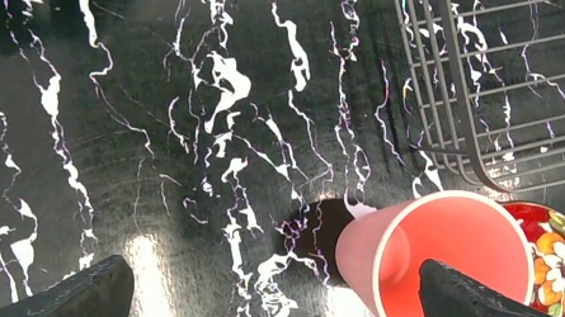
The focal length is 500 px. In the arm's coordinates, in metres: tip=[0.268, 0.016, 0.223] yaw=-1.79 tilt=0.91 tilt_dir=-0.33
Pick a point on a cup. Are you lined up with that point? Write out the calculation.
Cup: pixel (461, 230)
Where the gripper would land if lowered straight down: (239, 239)
Error right in the image ≈ 0.125 m
Error up in the image ≈ 0.009 m
Image right, in the arm's axes = (cos(yaw), sin(yaw)) = (cos(-1.79), sin(-1.79)) = (-0.217, -0.976)
Image up, in the arm's axes = (-sin(yaw), cos(yaw)) = (0.976, -0.217)
Move = error right * image right + error up * image up = 0.125 * (-0.217, -0.976) + 0.009 * (0.976, -0.217) = (-0.018, -0.124) m
Goal = tip + move = (0.268, 0.016) + (-0.018, -0.124) = (0.250, -0.108) m
Distance to move = sqrt((-0.018)^2 + (-0.124)^2) = 0.125 m
Lined up (within 0.02 m)? 0.125 >= 0.02, so no
